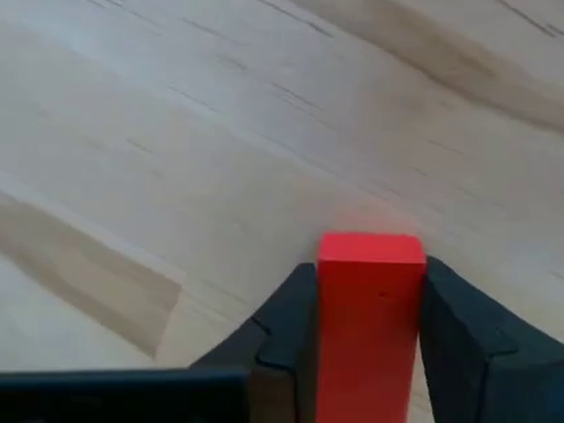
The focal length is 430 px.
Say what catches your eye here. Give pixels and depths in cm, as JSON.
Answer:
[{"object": "red block", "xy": [369, 318], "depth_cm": 9.2}]

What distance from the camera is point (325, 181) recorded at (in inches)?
3.68

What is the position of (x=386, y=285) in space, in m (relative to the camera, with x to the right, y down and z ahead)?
(0.022, 0.015, 0.089)

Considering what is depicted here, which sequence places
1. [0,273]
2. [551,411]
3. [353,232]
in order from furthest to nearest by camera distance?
[0,273]
[353,232]
[551,411]

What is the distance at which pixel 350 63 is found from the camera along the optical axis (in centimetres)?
8.4

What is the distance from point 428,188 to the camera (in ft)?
0.291

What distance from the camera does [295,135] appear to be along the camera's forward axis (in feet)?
0.299

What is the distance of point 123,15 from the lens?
0.091m

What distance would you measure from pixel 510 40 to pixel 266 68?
4.7 cm

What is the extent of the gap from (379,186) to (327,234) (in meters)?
0.016

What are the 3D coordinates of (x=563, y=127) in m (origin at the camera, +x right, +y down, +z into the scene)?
(0.055, -0.016, 0.079)

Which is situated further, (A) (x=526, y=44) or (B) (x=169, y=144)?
(B) (x=169, y=144)

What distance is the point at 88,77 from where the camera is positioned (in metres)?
0.097

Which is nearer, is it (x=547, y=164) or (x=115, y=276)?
(x=547, y=164)

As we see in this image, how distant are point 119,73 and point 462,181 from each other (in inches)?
3.01

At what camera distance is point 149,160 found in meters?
0.101

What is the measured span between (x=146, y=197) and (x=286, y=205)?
3.3cm

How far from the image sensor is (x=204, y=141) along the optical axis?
9.7 cm
